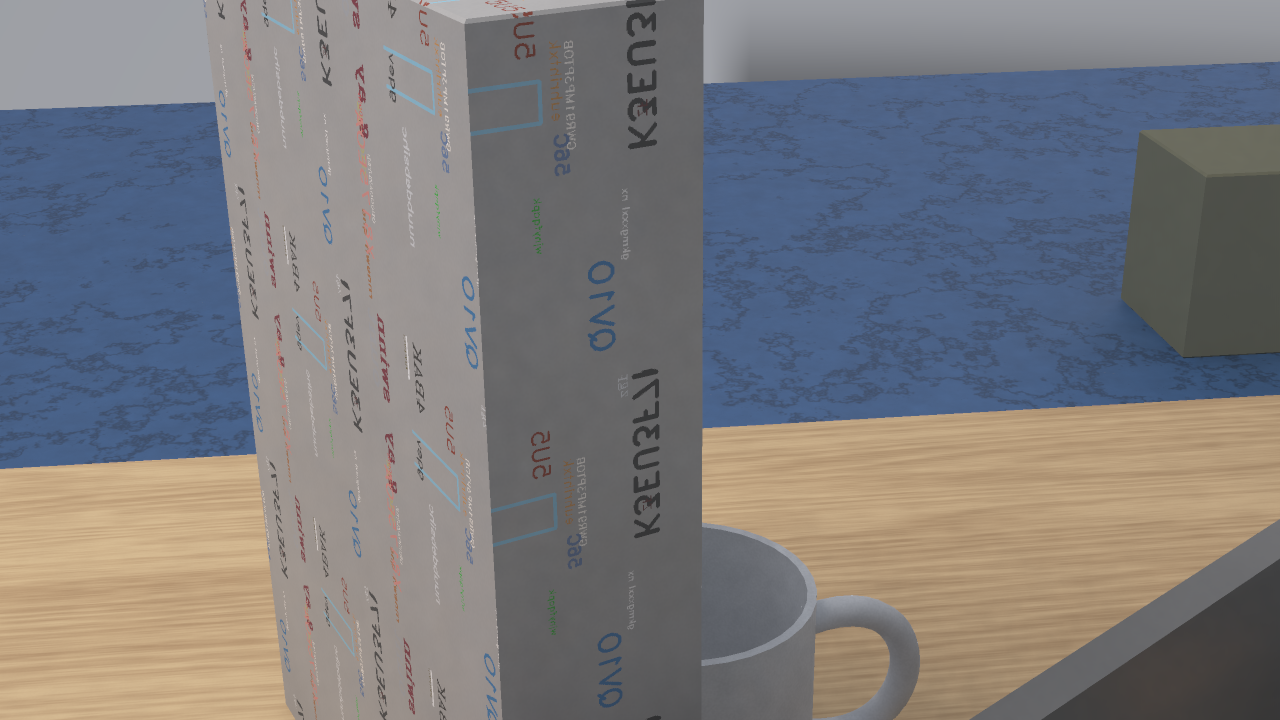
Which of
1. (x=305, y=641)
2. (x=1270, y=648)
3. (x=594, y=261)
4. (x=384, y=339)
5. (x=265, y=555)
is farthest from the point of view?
(x=265, y=555)

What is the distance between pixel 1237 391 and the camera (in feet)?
8.959

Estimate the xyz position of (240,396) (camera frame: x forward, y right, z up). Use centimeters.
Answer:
(276.0, -67.6, -6.2)

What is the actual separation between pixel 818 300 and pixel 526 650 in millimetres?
2791

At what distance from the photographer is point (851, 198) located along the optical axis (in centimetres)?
372.2

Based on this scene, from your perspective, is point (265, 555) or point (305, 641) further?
point (265, 555)

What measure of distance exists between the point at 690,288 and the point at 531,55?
0.068 m

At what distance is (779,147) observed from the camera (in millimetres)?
4114

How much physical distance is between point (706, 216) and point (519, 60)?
3305mm

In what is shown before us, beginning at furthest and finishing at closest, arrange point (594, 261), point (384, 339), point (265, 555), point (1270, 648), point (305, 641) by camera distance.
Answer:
1. point (265, 555)
2. point (305, 641)
3. point (1270, 648)
4. point (384, 339)
5. point (594, 261)

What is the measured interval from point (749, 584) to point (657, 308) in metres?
0.208

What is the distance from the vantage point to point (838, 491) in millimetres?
738

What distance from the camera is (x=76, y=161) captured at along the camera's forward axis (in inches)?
160.41

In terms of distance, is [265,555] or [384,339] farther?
[265,555]

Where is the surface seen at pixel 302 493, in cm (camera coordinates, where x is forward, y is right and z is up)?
(50.6, -10.5, -4.1)

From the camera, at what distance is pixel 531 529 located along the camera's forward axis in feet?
1.201

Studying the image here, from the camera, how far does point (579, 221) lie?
34.4 cm

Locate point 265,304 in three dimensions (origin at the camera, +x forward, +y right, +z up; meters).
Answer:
(0.499, -0.115, 0.017)

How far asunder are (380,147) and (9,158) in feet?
13.314

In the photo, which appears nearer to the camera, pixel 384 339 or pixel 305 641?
pixel 384 339

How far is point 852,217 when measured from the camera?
359.7 cm

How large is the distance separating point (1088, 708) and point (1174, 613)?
4.3 centimetres

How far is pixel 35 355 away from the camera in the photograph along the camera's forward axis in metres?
2.935
